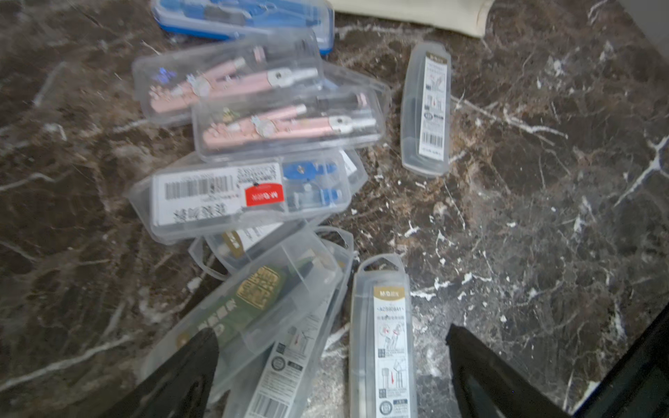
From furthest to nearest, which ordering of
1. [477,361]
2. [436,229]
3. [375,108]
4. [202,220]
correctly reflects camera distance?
[436,229] → [375,108] → [202,220] → [477,361]

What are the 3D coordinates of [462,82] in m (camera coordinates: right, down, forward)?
(0.145, -0.131, 0.259)

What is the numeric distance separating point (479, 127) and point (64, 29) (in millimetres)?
384

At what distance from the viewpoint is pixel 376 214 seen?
0.666ft

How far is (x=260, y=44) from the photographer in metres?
0.180

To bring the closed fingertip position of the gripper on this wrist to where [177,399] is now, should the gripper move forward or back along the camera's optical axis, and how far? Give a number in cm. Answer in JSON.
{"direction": "back", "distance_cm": 2.5}

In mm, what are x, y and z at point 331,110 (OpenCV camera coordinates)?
(0, -71, 181)

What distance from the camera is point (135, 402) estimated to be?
0.061 metres

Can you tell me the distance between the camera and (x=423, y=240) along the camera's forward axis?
20.5 cm

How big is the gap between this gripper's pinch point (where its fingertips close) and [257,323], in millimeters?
60

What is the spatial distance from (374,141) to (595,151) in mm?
287

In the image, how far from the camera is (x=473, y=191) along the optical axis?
227mm

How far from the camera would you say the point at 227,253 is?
15.7 cm

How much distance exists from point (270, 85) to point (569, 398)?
34.4cm

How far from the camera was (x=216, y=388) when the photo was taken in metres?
0.134

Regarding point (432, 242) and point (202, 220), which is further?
point (432, 242)

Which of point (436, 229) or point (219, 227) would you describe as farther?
point (436, 229)

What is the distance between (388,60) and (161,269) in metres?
0.271

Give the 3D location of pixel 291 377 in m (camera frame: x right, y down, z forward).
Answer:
(-0.025, 0.098, 0.145)

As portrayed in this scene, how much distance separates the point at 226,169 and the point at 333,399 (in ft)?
0.542

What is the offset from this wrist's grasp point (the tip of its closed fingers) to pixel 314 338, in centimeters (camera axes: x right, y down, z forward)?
(-1.1, 2.9, 5.8)

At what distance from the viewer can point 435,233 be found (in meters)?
0.209

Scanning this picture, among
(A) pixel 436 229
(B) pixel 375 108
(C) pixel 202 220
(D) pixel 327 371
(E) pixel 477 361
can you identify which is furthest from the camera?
(A) pixel 436 229

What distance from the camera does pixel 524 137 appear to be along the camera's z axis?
256mm

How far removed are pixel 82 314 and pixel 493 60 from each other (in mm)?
437

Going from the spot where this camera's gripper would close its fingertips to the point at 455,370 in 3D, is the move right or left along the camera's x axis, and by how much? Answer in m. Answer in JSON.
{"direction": "right", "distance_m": 0.047}

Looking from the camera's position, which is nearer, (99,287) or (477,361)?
(477,361)
